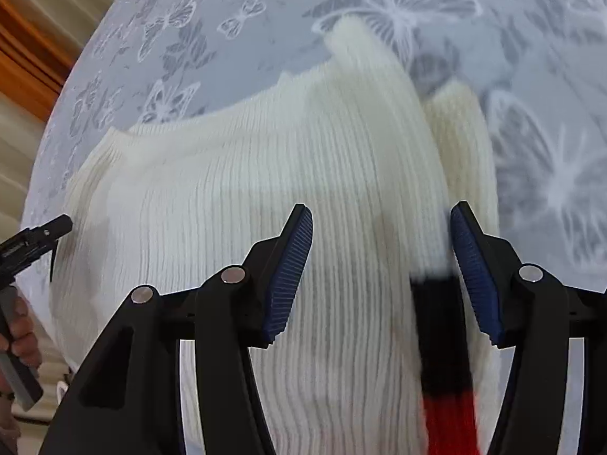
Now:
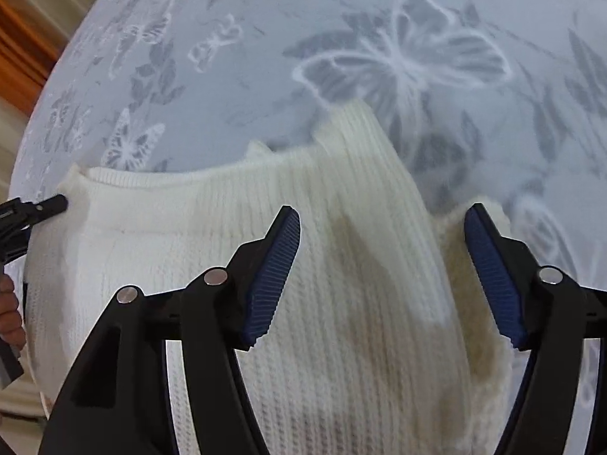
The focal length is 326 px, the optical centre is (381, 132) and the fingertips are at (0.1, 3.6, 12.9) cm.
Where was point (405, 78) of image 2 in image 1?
[400, 21]
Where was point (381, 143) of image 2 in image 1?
[383, 59]
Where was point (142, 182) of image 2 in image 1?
[181, 126]
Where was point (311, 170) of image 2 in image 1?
[331, 82]
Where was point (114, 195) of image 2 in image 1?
[154, 142]
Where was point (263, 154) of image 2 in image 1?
[291, 81]
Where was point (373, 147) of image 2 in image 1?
[378, 61]
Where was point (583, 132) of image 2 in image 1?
[541, 45]
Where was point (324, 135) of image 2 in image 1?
[340, 52]
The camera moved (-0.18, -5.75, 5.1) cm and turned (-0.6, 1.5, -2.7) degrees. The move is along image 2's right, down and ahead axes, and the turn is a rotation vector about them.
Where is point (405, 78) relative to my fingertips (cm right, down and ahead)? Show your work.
Same point in image 1: (400, 21)
Lens distortion: too large to triangulate
Estimated depth: about 19.9 cm
Right of the camera = (x - centre x) * depth / focal length = (405 - 381) * 19.9 / 326 = 1.5 cm
Down from the camera = (y - centre y) * depth / focal length = (78 - 132) * 19.9 / 326 = -3.3 cm
Offset = (right, down, depth) - fingertips = (1.5, -3.3, 19.9) - (0.1, 3.6, 12.9) = (1.4, -6.9, 7.0) cm
Would the fingertips close on that exact spot? no
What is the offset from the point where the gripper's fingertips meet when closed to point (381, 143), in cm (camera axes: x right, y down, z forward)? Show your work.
Same point in image 1: (383, 59)
Lens distortion: small
With the camera's turn undone = (383, 59) rotated by (0.6, -1.5, 2.7) degrees = (378, 55)
Disparity in y = 55 - 143 = -88 px
Pixels from centre = 55 - 132 = -77 px
Depth = (focal length * move down - pixels from centre * move ahead) / disparity = (326 * (-5.75) - (-77) * 5.1) / (-88) = (-1874.5 - (-392.7)) / (-88) = -1481.8 / (-88) = 16.8 cm
Right of the camera = (x - centre x) * depth / focal length = (381 - 381) * 16.8 / 326 = 0.0 cm
Down from the camera = (y - centre y) * depth / focal length = (143 - 132) * 16.8 / 326 = 0.6 cm
Offset = (right, down, depth) - fingertips = (0.0, 0.6, 16.8) - (0.1, 3.6, 12.9) = (-0.1, -3.0, 3.9) cm
Would the fingertips close on that exact spot? no
